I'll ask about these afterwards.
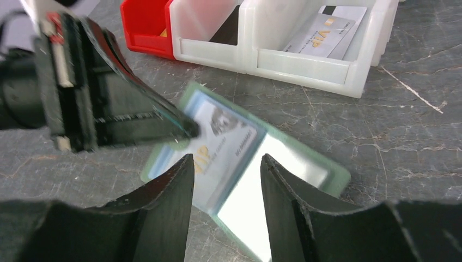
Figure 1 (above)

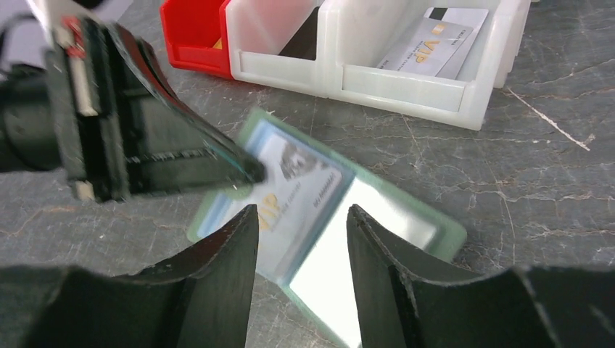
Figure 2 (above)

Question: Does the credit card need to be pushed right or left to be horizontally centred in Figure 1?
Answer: left

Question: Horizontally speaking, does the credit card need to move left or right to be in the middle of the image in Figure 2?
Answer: left

